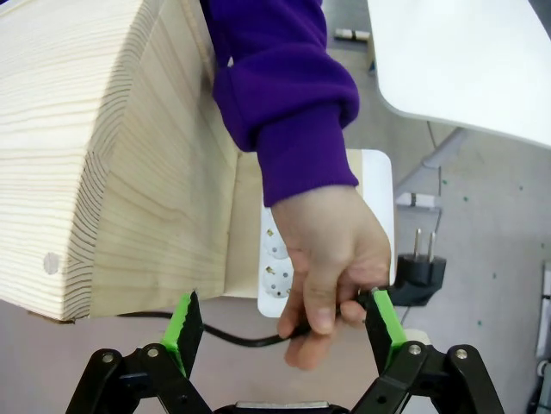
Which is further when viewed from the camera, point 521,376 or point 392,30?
point 521,376

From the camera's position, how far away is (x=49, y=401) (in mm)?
377

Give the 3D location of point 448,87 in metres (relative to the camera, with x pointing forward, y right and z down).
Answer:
(0.493, 0.327, -0.238)

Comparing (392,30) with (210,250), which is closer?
(210,250)

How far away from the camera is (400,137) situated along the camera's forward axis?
1393mm

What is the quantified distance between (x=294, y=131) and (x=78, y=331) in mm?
456

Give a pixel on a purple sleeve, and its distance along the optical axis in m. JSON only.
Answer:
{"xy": [288, 112], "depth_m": 0.213}

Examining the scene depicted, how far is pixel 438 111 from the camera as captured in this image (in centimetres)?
48.1

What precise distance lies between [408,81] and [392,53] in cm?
7.1

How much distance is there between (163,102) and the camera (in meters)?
0.16

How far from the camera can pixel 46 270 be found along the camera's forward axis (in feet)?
0.29

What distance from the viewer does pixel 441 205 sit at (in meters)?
1.32

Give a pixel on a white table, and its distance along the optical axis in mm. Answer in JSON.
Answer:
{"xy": [482, 60], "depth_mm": 510}

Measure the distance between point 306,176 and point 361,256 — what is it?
6.8cm

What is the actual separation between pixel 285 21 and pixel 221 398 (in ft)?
1.49

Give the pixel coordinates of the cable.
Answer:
(232, 335)

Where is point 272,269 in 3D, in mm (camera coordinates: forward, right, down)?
(334, -4, 60)

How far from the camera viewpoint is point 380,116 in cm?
142.4

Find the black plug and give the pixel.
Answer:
[419,276]

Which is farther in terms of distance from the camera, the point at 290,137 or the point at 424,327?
the point at 424,327

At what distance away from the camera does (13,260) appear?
91 millimetres
